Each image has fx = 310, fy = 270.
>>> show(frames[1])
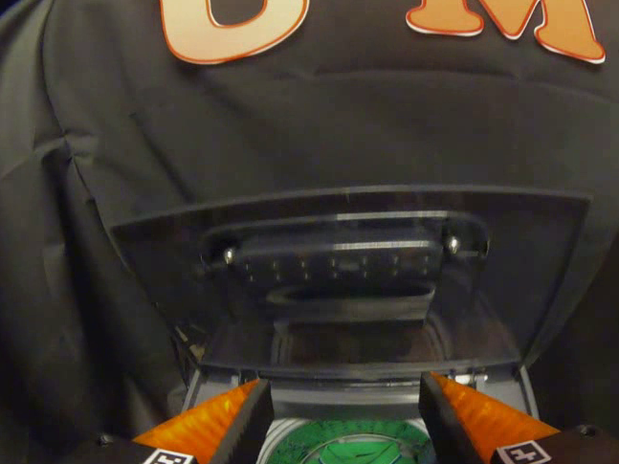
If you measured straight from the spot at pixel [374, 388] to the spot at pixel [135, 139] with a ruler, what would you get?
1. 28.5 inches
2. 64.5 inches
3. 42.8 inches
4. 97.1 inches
1.
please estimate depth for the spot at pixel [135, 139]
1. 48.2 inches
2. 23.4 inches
2.
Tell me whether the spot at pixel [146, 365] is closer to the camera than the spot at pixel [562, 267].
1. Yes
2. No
2.
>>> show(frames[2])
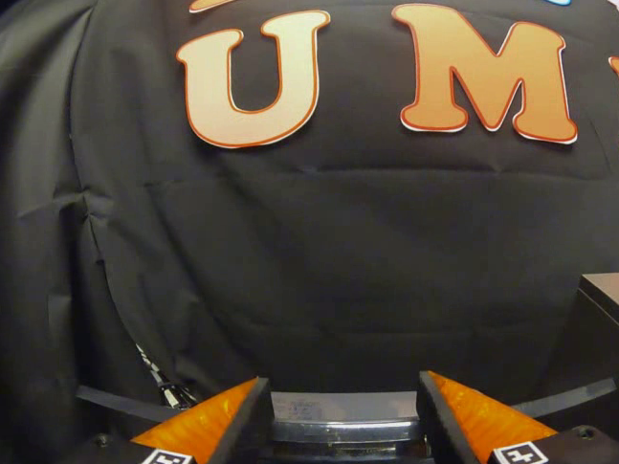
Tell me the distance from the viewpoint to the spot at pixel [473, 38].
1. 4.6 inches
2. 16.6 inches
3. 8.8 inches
2.
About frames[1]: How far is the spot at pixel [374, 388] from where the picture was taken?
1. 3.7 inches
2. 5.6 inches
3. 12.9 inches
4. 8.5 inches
3.
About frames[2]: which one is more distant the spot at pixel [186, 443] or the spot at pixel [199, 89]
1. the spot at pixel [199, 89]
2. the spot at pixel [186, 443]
1.
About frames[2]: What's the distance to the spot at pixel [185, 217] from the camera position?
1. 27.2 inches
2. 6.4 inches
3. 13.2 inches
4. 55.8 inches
1.
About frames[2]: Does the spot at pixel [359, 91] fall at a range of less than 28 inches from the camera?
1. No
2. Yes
2.
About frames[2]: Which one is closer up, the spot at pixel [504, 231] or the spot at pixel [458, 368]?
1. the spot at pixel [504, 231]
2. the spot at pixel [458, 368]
1.
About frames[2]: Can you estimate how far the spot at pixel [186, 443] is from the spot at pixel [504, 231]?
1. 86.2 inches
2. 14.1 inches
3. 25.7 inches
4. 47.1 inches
3.
